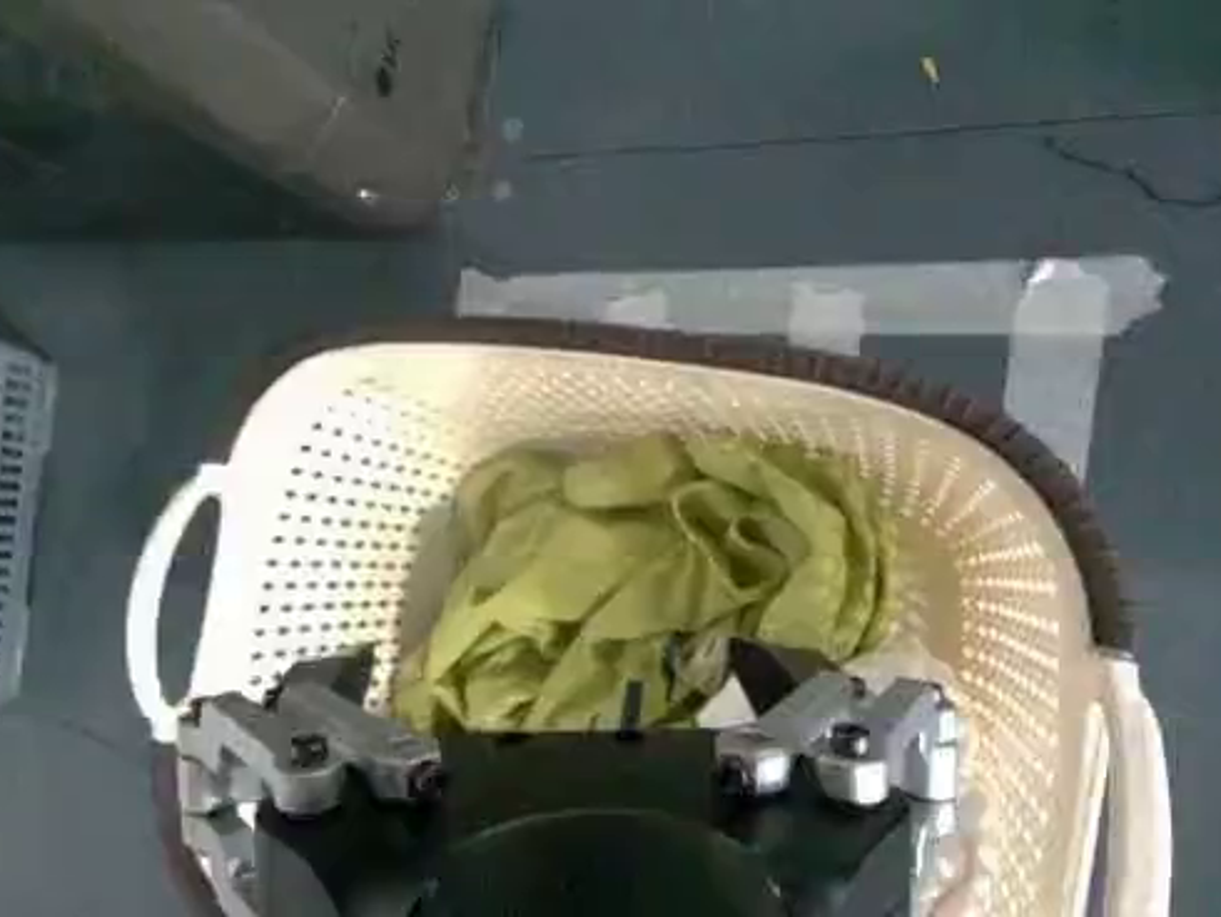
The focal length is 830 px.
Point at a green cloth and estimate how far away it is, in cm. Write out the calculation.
Pixel: (646, 574)
Edge pixels: (452, 580), (900, 580)
Size in pixels = 900 - 452 = 448 px
Actual size ≈ 20.2 cm
Distance from the camera = focal length × actual size / size in pixels = 830 × 20.2 / 448 = 37.4 cm
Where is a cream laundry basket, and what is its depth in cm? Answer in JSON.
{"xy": [970, 549], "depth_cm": 30.7}
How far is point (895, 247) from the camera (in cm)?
38.8
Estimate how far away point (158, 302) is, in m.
0.61
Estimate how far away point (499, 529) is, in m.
0.41
